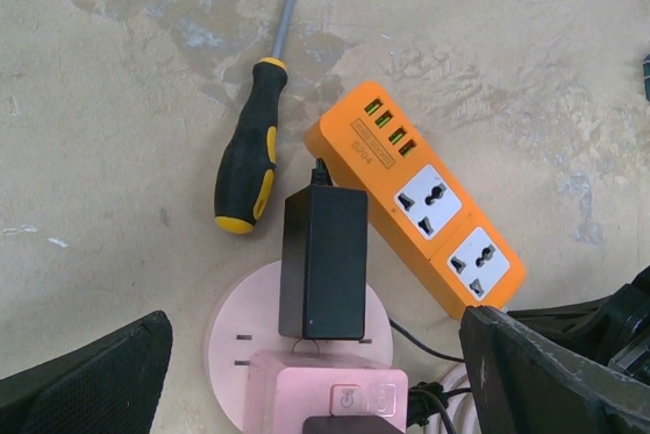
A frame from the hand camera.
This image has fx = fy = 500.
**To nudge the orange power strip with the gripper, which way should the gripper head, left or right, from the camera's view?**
Right

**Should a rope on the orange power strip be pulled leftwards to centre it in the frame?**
Yes

